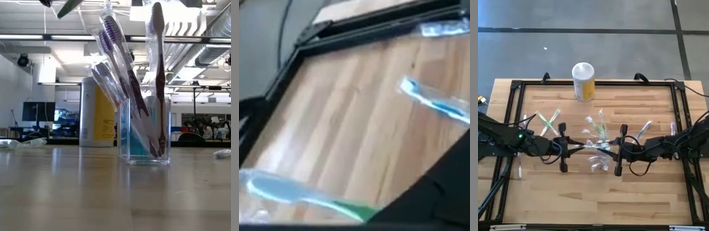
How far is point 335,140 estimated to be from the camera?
1.843 feet

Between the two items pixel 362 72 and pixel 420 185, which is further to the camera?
pixel 362 72

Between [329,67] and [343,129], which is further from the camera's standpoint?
[329,67]

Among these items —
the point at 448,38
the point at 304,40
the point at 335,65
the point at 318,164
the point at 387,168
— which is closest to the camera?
the point at 387,168

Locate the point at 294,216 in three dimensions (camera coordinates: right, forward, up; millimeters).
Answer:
(-62, 500, -112)

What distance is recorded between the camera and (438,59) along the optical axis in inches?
23.00

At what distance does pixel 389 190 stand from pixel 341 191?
0.204ft

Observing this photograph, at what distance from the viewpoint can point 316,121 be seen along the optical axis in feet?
2.02

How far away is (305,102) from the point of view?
664mm

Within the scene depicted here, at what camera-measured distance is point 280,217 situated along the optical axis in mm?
510

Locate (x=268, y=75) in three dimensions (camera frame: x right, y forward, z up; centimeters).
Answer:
(-54.7, 293.7, 27.3)

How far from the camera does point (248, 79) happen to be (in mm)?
3033

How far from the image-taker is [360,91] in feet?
2.02

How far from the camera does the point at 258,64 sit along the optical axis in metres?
3.14

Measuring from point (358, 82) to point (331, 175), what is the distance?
0.571 feet

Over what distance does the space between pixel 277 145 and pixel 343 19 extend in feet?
0.95

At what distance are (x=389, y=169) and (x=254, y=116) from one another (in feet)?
0.89

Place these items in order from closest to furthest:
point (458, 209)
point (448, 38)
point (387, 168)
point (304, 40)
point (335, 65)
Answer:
point (458, 209)
point (387, 168)
point (448, 38)
point (335, 65)
point (304, 40)

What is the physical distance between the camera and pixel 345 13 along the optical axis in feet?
2.73

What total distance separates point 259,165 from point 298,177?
0.08 metres

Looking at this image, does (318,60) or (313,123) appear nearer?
(313,123)

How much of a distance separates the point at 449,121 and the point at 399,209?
0.43m

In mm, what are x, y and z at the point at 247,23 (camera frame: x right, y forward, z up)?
(-922, 3935, 833)
